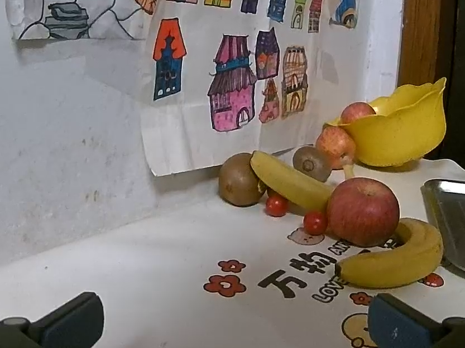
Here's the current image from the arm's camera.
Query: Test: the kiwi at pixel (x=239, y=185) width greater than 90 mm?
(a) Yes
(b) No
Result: b
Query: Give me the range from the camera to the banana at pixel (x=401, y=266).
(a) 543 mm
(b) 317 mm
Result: b
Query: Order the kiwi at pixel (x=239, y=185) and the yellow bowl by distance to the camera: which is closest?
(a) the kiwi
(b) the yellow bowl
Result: a
